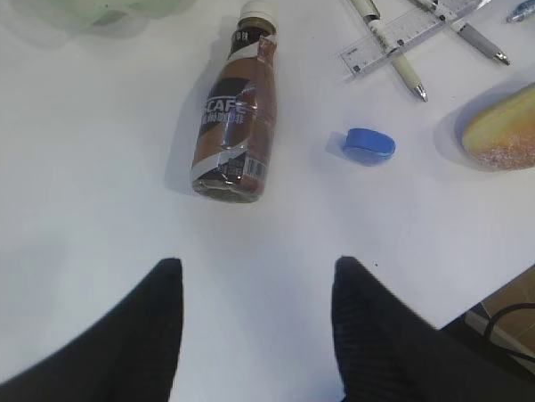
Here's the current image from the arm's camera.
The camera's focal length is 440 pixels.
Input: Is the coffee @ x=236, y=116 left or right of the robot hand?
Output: Left
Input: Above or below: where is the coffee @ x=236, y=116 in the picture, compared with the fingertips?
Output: Above
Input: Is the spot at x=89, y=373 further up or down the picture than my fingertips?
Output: Down
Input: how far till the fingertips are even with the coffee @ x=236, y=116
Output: 21.6 cm
